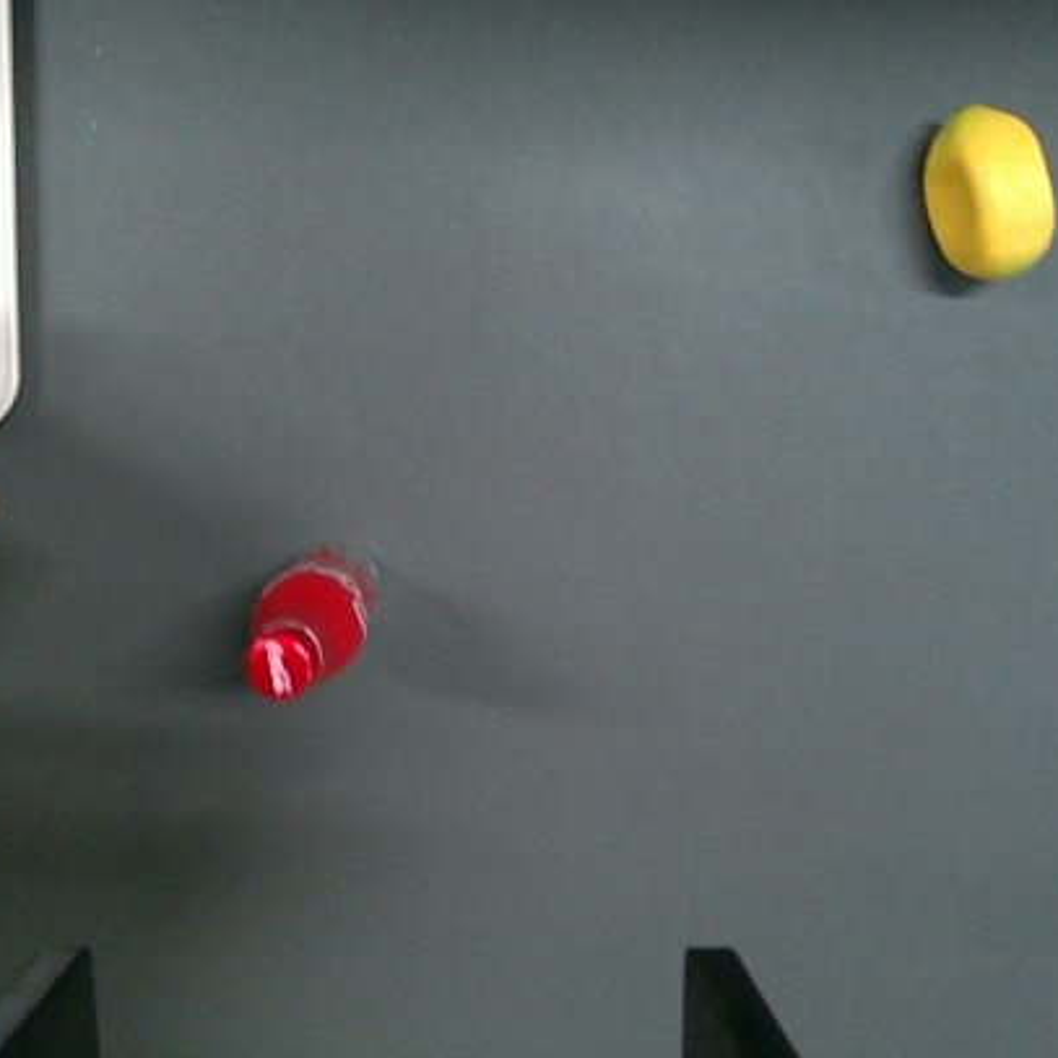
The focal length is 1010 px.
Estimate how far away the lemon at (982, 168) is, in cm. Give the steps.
Physical size ≈ 8.9 cm
Edges: (966, 106), (1009, 275)
Apparent size = √((1009 - 966)² + (275 - 106)²) = 174 px
Depth = focal length × physical size / apparent size = 1010 × 8.9 / 174 = 51.7 cm
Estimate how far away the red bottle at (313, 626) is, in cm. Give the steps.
Physical size ≈ 5.1 cm
Edges: (253, 611), (364, 639)
Apparent size = √((364 - 253)² + (639 - 611)²) = 114 px
Depth = focal length × physical size / apparent size = 1010 × 5.1 / 114 = 45.2 cm
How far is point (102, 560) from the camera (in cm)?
57.8
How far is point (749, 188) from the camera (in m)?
0.540
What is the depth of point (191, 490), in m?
0.570
